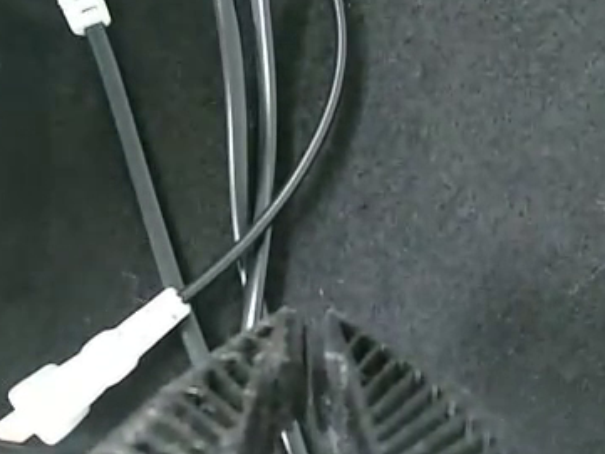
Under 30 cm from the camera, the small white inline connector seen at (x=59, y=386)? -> yep
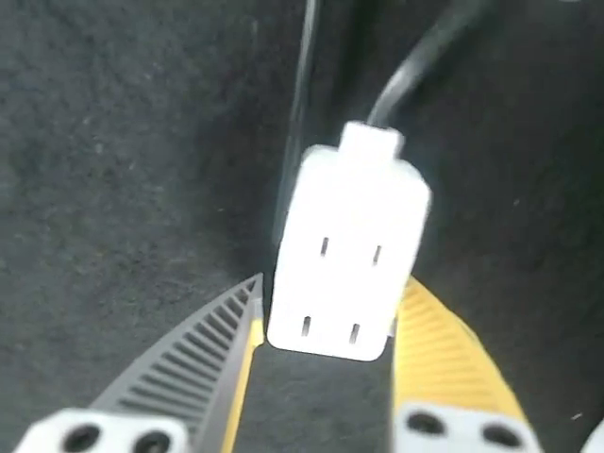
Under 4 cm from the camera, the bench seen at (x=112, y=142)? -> nope
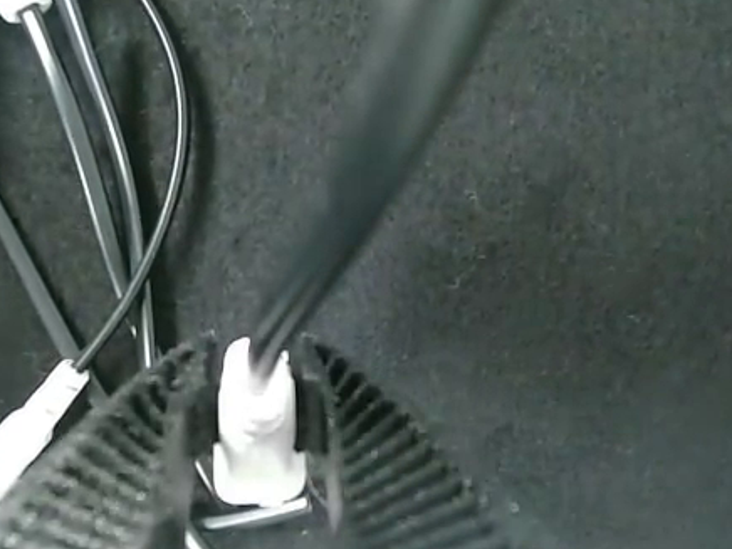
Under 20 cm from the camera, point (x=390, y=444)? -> yep
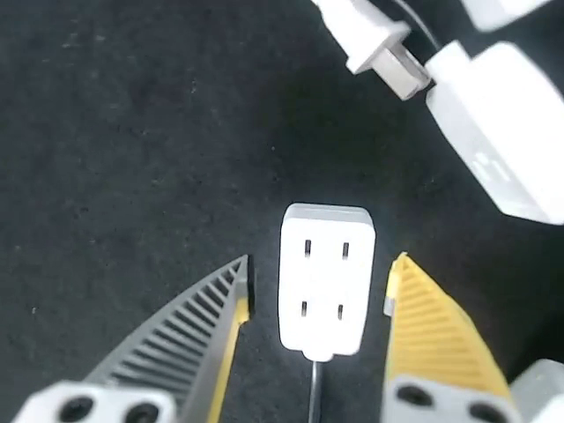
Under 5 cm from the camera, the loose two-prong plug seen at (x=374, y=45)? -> nope
